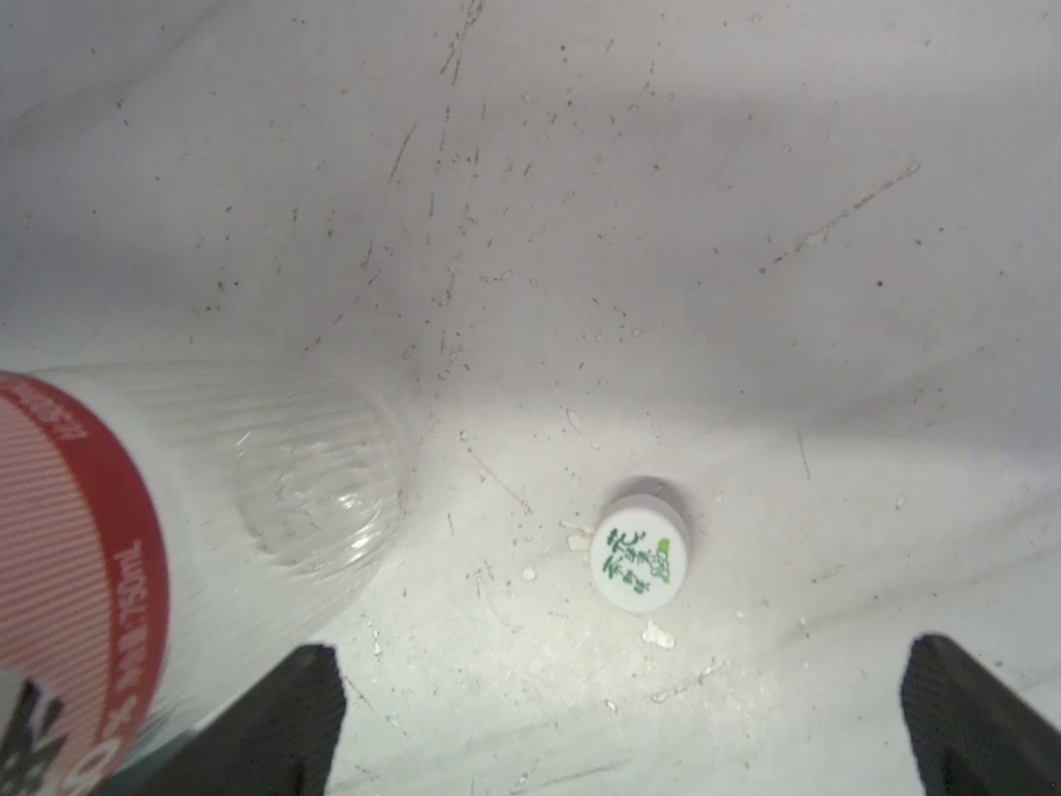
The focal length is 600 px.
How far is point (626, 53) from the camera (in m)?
0.191
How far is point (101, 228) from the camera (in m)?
0.214
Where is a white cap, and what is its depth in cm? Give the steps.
Location: (640, 560)
Edges: (593, 537), (687, 568)
Span in the image = sqrt((687 - 593)^2 + (568 - 537)^2) = 99 px
Real span ≈ 2.9 cm
Distance = focal length * real span / span in the image = 600 * 2.9 / 99 = 17.6 cm
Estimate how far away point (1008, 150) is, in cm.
17.7
